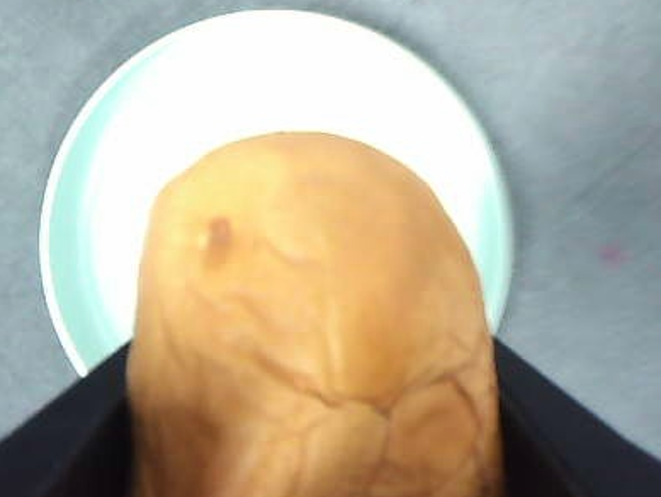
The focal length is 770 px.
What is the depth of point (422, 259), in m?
0.095
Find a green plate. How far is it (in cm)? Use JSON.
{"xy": [116, 159], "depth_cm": 34.1}
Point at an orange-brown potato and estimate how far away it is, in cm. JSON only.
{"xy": [311, 354], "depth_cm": 8.5}
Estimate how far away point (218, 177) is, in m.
0.102
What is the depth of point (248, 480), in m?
0.081
